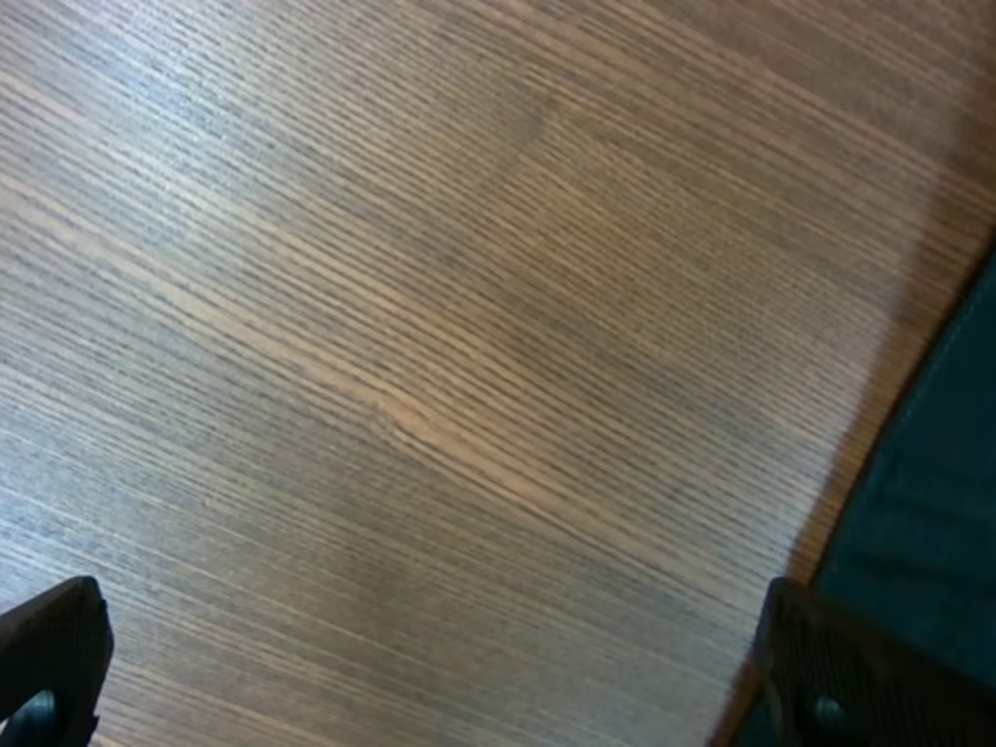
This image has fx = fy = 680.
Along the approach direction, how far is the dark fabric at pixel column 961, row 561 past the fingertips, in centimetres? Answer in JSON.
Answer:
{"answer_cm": 8.8}
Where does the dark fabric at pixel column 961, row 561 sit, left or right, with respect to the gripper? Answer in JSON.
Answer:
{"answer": "right"}
